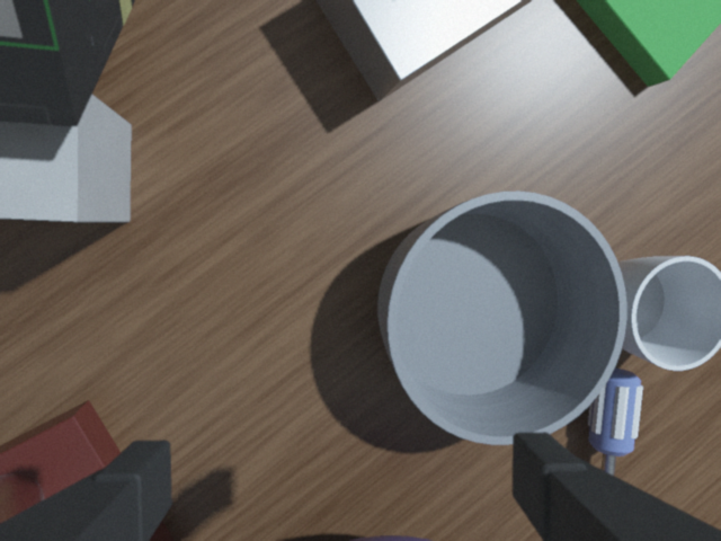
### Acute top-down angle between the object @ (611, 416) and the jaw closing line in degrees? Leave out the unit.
86

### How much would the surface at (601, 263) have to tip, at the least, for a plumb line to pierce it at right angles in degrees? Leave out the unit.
85

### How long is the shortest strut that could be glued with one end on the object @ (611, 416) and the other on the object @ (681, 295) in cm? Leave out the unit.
1.0

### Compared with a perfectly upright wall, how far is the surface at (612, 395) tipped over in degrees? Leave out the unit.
36

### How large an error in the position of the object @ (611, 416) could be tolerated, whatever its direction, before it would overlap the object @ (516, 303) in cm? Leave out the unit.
2.3

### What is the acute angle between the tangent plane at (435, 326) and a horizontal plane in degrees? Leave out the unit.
0

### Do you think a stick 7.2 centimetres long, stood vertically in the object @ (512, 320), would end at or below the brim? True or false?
false

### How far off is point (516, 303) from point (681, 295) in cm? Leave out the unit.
8.3

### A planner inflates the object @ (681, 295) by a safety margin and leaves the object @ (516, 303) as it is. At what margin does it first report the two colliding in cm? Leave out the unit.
0.6

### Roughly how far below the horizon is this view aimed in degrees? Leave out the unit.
78

